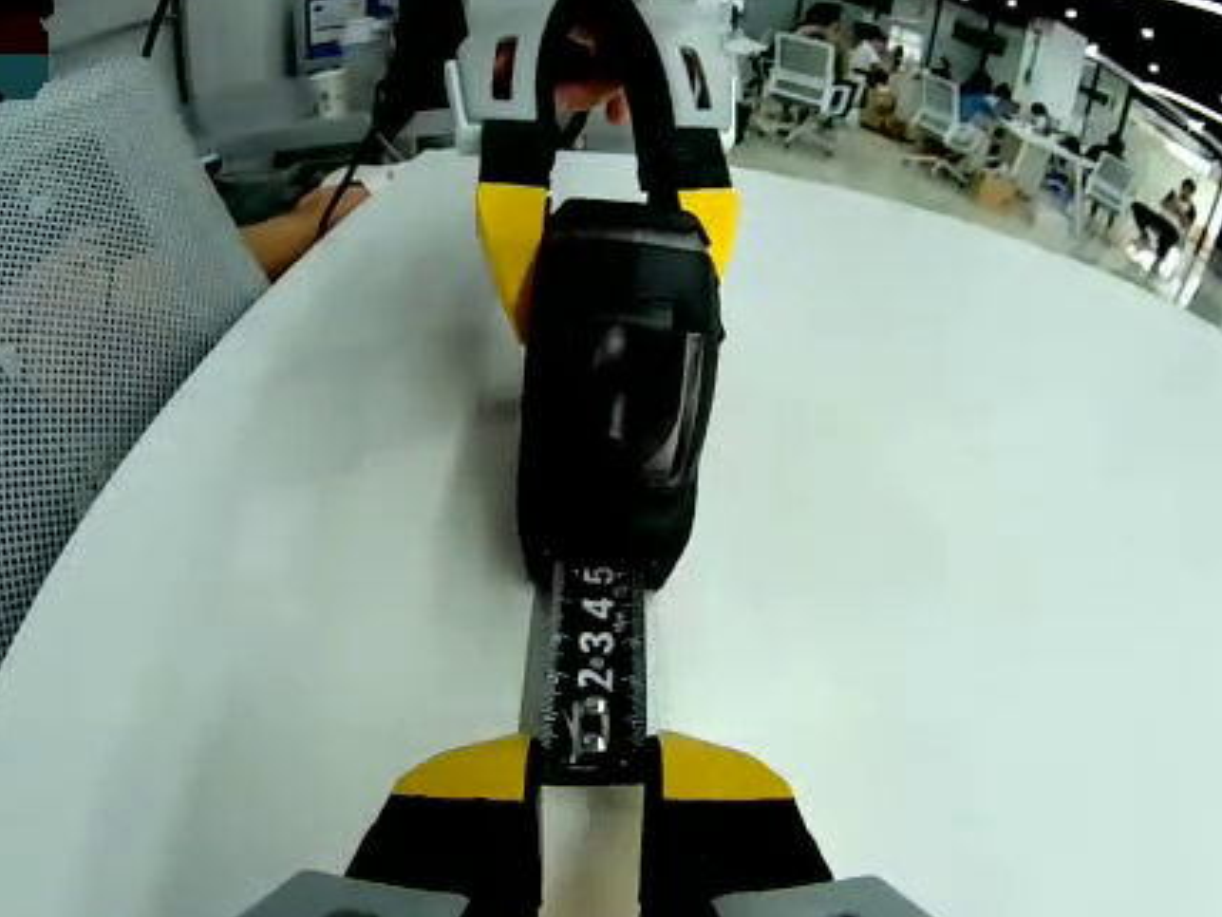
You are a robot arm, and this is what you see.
Q: Along the viewing direction, how far away is the black tape measure near (596,719)?
[1] 2.8 cm [2] 5.8 cm [3] 12.0 cm
A: [3] 12.0 cm
Q: To pick up the black tape measure near (596,719), how wide is it across?
[1] 1.2 cm [2] 2.2 cm
A: [2] 2.2 cm
